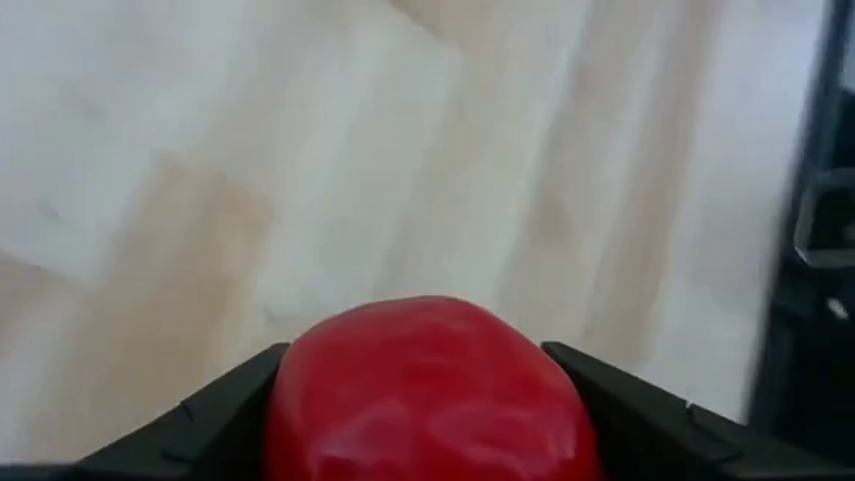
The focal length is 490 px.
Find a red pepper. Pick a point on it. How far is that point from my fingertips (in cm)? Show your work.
Where the fingertips would meet: at (422, 361), depth ≈ 11.0 cm
Red pepper: at (430, 442), depth ≈ 6.7 cm
Forward = object depth - fingertip depth = 6.7 - 11.0 = -4.3 cm
Right of the fingertips ≈ -0.3 cm
Down from the fingertips ≈ 0.4 cm
Total distance = sqrt(forward^2 + right^2 + down^2) = sqrt((-4.3)^2 + (-0.3)^2 + 0.4^2) = 4.3 cm
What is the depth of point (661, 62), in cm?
22.8
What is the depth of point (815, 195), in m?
0.23
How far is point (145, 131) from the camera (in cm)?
16.0
